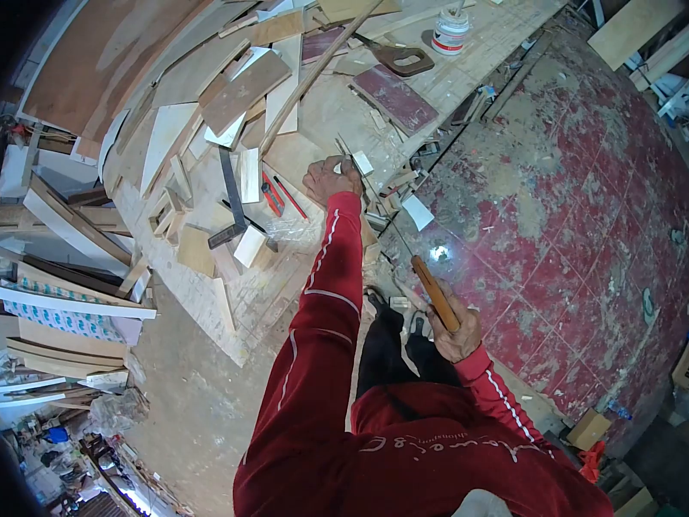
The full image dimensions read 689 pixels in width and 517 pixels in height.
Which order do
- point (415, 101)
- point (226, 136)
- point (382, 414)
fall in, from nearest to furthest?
point (382, 414) → point (415, 101) → point (226, 136)

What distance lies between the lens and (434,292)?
1.261 ft

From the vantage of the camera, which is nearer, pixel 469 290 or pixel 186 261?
pixel 186 261

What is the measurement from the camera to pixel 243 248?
1.865ft

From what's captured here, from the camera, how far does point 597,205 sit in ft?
3.05

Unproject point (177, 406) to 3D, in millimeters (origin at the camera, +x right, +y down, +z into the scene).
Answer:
(-1399, 1160, 1581)

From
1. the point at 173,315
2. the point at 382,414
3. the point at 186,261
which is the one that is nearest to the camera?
the point at 382,414

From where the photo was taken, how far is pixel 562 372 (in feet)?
3.29

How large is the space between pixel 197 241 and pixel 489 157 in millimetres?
1210

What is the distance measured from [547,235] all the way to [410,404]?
3.587ft

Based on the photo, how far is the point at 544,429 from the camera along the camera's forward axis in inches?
42.39

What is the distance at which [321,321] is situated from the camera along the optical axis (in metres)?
0.32

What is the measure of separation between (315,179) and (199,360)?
163.2 centimetres

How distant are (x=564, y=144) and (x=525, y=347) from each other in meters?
1.10

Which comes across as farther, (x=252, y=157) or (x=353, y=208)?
(x=252, y=157)

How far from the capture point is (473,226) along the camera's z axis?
3.505 ft

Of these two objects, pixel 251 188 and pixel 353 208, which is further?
pixel 251 188

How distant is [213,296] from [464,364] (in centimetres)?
60.0

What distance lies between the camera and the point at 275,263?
1.951ft

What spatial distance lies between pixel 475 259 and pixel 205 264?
1055 mm

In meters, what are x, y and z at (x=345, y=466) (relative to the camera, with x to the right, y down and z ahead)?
(-0.004, 0.184, 0.182)

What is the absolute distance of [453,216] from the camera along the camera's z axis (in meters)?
1.09

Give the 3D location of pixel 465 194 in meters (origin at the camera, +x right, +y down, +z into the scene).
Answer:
(0.531, -0.290, 1.068)
